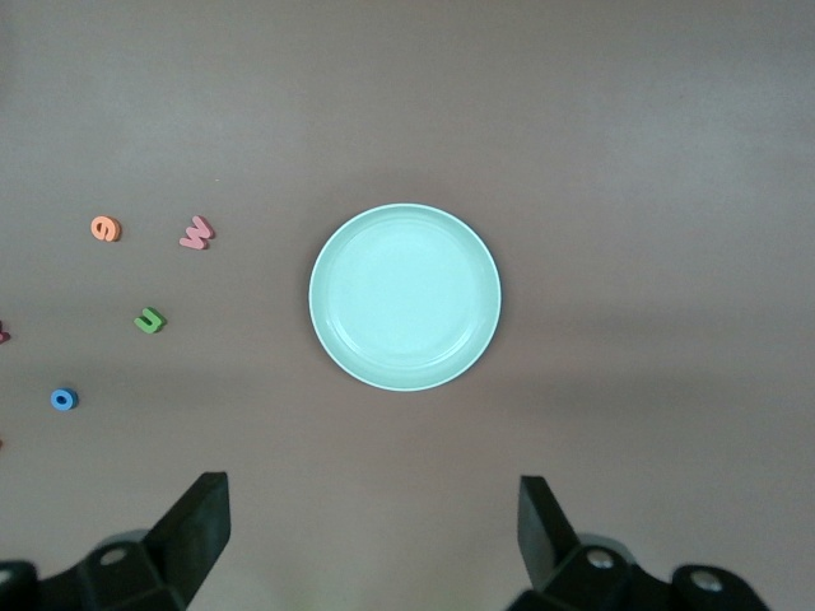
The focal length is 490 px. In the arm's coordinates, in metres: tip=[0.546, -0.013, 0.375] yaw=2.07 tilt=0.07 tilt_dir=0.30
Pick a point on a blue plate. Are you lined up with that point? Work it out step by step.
Blue plate: pixel (405, 285)
Spot straight below the gripper: (401, 299)
Offset right in the image ≈ 0.005 m
Offset up in the image ≈ 0.015 m
Image right, in the arm's axes = (cos(yaw), sin(yaw)) = (cos(2.07), sin(2.07)) = (-0.479, 0.878)
Image up, in the arm's axes = (-sin(yaw), cos(yaw)) = (-0.878, -0.479)
Move = offset right × image right + offset up × image up = 0.005 × (-0.479, 0.878) + 0.015 × (-0.878, -0.479) = (-0.016, -0.003) m
Target = tip + move = (0.546, -0.013) + (-0.016, -0.003) = (0.530, -0.016) m
Length of the move = √((-0.016)² + (-0.003)²) = 0.016 m
Lined up (within 0.02 m)? 0.016 < 0.02, so yes
